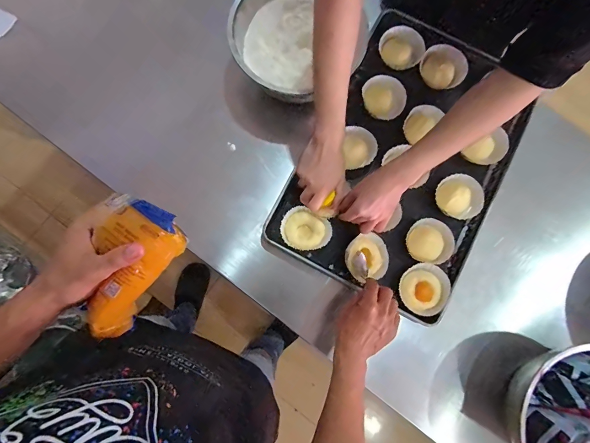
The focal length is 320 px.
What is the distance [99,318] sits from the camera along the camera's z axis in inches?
13.29

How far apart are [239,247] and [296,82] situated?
16.15 inches

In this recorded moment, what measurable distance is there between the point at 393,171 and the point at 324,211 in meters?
0.150

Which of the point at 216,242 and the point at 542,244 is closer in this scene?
the point at 216,242

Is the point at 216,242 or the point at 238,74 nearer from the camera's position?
the point at 238,74

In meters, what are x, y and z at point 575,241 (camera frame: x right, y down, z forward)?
(1.233, 0.090, 1.411)

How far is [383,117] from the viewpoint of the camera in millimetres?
707

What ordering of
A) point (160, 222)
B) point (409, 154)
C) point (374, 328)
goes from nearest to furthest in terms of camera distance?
point (160, 222), point (374, 328), point (409, 154)

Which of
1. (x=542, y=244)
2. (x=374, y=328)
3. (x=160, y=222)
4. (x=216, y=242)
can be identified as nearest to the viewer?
(x=160, y=222)

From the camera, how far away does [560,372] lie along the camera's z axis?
57.6 cm

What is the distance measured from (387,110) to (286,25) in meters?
0.294

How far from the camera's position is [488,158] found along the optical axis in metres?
0.696

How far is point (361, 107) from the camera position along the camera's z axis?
0.712 m

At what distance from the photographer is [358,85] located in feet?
2.345

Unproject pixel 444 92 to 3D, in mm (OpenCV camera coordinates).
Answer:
(336, -291, 722)

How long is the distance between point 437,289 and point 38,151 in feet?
6.419

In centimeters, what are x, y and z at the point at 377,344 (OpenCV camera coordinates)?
(13.5, 20.2, 52.7)

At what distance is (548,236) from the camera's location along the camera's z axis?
152.5 centimetres

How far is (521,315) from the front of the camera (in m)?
1.520

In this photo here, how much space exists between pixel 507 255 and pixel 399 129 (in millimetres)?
1393

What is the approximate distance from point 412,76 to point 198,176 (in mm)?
554

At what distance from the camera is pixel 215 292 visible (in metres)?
1.449

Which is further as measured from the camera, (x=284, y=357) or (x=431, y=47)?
(x=284, y=357)
